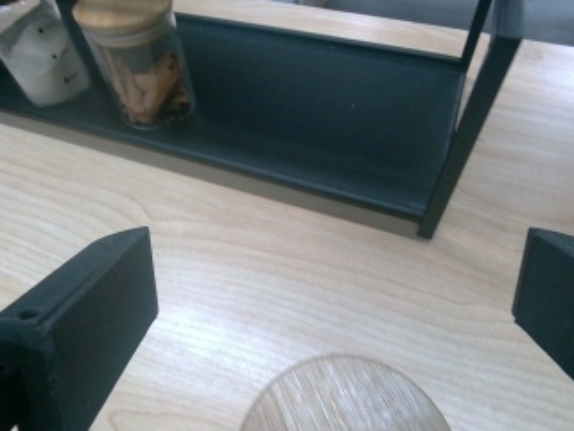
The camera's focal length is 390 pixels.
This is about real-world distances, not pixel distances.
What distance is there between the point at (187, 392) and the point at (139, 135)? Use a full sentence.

In the real scene, the point at (187, 392) and the point at (139, 135) are separated by 7.8 inches, point to point.

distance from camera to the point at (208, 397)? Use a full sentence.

The range from the camera to the point at (208, 397) is 7.7 inches.

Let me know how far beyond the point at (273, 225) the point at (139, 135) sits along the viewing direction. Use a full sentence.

Taking the point at (273, 225) as the reference, the point at (139, 135) is farther away by 1.9 inches.

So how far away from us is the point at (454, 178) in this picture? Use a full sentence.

The camera sees the point at (454, 178) at a depth of 7.9 inches.

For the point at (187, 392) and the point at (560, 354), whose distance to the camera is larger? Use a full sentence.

Between the point at (187, 392) and the point at (560, 354), the greater distance from the camera belongs to the point at (187, 392).

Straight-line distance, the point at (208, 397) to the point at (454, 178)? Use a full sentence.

distance from the point at (208, 397) to the point at (454, 178) is roughly 6.6 inches

